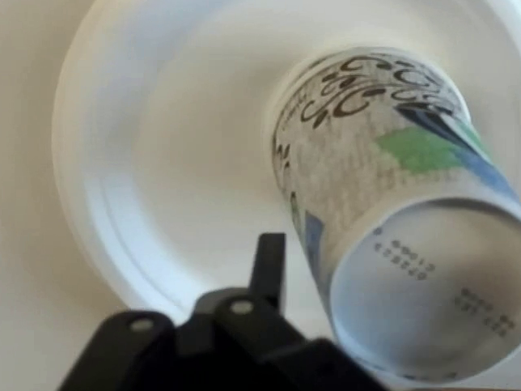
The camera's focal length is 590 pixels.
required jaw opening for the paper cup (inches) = 2
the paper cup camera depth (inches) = 6
